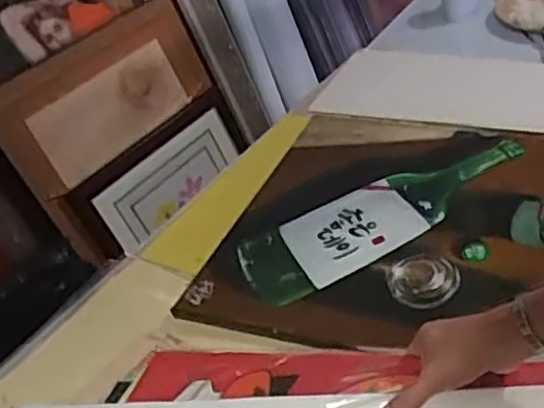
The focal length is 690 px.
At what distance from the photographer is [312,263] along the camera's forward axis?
2.769ft

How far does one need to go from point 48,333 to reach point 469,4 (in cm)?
108.9

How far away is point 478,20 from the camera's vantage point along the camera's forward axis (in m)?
1.511

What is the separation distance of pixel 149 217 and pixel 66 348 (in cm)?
82.5

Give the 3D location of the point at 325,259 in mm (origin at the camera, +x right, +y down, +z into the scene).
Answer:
(66, 68, 846)

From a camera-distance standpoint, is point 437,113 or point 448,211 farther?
point 437,113

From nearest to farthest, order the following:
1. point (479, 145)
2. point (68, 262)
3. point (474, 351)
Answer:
point (474, 351) < point (479, 145) < point (68, 262)

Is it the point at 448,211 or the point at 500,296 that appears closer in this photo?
the point at 500,296

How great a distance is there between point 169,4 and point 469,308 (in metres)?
1.219

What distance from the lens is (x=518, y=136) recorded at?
0.956m

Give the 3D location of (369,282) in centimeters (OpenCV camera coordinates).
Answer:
(11.3, 9.1, 80.0)

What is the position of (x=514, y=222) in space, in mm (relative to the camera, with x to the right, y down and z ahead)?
(291, 21, 802)

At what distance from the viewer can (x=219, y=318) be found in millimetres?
814

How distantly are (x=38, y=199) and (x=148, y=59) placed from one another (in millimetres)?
383

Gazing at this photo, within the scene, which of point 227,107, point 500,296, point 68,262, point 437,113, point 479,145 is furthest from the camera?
point 227,107

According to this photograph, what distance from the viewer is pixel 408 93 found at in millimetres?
1136

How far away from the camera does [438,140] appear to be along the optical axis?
3.188 ft

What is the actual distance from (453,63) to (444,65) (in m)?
0.016

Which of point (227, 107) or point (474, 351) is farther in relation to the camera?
point (227, 107)

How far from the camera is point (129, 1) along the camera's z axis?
165.1cm

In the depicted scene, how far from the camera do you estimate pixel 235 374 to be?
27.47 inches

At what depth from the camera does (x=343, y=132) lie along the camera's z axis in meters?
1.046

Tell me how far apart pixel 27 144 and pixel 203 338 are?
0.837 m
